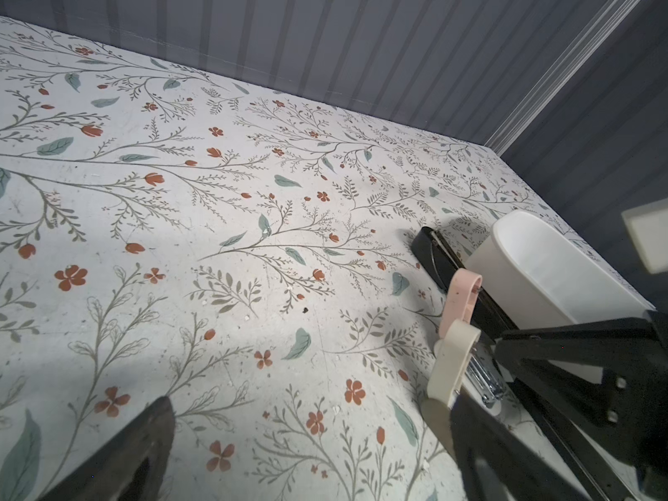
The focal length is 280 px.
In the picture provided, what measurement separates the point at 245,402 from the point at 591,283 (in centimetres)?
43.4

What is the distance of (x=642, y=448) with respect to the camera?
167 millimetres

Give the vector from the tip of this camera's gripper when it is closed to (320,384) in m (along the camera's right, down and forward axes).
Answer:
(-0.002, 0.035, 0.099)

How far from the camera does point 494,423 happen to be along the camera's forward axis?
0.269 ft

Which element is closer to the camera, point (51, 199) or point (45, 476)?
point (45, 476)

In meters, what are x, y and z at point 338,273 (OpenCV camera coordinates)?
(0.003, 0.020, 0.264)

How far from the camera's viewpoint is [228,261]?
0.719 feet

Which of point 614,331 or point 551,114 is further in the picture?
point 551,114

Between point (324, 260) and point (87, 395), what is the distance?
18.7 centimetres

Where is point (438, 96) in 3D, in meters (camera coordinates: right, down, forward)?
(0.227, -0.319, 0.643)

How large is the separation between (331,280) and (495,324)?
0.163 m

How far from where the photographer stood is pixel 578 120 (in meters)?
0.690

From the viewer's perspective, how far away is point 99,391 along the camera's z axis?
138mm

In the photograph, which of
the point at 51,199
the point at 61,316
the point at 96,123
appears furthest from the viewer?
the point at 96,123

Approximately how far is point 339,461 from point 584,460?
0.212m

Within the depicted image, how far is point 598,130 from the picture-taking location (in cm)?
66.1

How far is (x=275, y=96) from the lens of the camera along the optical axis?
43.5 cm

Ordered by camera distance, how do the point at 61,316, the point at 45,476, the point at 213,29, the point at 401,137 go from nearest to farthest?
the point at 45,476 < the point at 61,316 < the point at 213,29 < the point at 401,137

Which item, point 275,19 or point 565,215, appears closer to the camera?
point 275,19

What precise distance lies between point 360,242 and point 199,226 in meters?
0.162

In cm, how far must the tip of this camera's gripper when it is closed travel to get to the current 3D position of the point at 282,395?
9.5

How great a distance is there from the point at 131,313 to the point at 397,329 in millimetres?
204

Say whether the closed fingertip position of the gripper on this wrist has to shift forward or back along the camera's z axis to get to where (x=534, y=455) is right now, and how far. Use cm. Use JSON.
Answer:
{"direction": "back", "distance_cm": 2.1}

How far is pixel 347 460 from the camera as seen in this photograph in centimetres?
17.3

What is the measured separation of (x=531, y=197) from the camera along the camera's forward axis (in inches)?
25.95

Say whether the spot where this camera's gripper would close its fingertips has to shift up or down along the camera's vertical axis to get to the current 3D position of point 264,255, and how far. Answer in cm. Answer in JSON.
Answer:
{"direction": "up", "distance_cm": 4.7}

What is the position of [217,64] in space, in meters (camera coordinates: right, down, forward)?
(-0.187, -0.277, 0.435)
